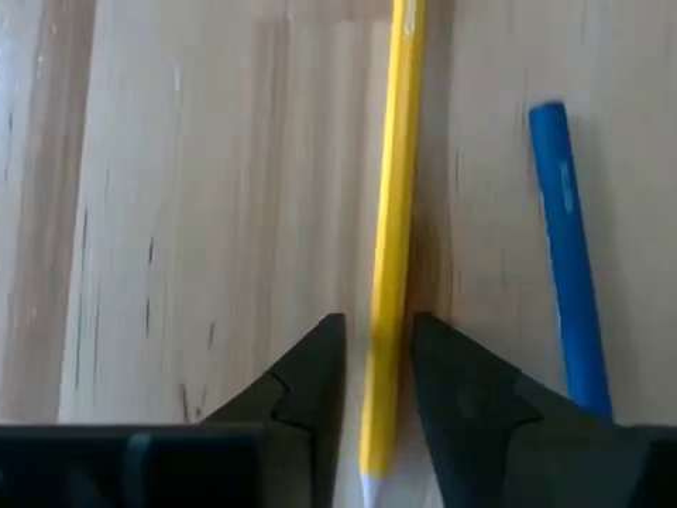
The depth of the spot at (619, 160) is 4.1 in.
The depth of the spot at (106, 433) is 1.3 in.
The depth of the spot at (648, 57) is 4.0 in.
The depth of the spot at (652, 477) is 1.4 in.
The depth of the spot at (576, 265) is 3.8 in.
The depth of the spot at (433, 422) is 3.3 in.
